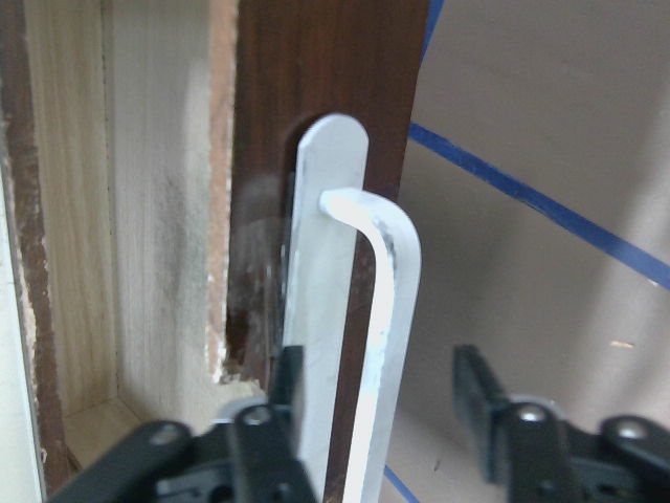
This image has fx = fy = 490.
How far does the spot at (248, 175) lie from the point of view of this shot? Answer: 12.7 centimeters.
Depth reading at the spot at (305, 299)? Answer: 15.3 centimeters.
What's farther from the viewpoint: the spot at (354, 96) or the spot at (449, 15)? Answer: The spot at (449, 15).
The spot at (307, 366) — depth? Answer: 16.3 centimeters.
How far off is the spot at (556, 386) from whoever took this picture? Answer: 27.0 centimeters.
Looking at this photo, what's the depth of the spot at (223, 112)? Answer: 12.0 centimeters.
The spot at (305, 299) from the spot at (354, 96), distance? Answer: 6.3 centimeters.
